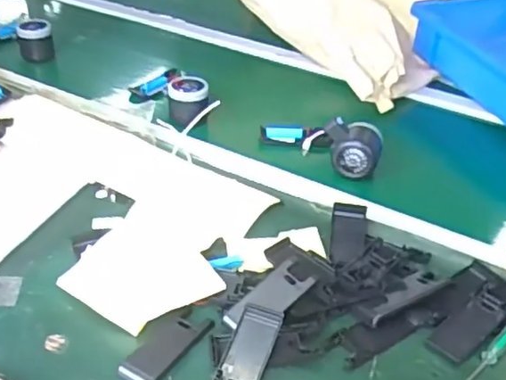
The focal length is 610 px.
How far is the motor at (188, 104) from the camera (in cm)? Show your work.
Edge pixels: (185, 75), (185, 127)
True size ≈ 7.4 cm
Apparent size = 127 - 75 = 52 px
Depth = focal length * true size / apparent size = 610 * 7.4 / 52 = 86.8 cm
